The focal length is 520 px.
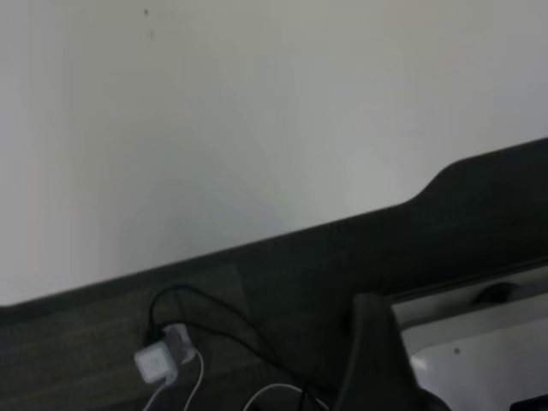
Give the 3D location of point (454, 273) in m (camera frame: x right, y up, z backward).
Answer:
(0.491, -0.175, -1.487)

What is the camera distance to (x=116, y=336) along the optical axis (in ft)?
4.801

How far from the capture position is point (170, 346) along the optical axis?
1460 millimetres

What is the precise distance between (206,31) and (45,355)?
126.8 centimetres

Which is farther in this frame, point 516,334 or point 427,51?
point 516,334

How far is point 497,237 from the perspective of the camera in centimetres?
149.1

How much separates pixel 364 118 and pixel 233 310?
1091 millimetres

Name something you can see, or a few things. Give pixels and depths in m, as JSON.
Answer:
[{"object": "small white plastic plug adapter", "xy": [155, 360], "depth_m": 1.372}]

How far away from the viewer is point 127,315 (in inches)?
57.62

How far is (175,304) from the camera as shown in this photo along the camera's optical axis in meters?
1.483

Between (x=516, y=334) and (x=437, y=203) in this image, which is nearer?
(x=516, y=334)

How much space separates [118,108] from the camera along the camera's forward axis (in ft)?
1.578

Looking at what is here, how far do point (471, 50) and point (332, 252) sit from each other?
1040 millimetres

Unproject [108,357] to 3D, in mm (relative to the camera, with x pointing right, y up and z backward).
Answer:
(-475, -405, -1465)

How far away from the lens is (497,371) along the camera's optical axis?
103.0 cm

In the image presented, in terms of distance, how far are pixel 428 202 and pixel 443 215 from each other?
0.185 feet

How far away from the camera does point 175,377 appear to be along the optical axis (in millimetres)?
1395

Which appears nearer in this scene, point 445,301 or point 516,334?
point 516,334
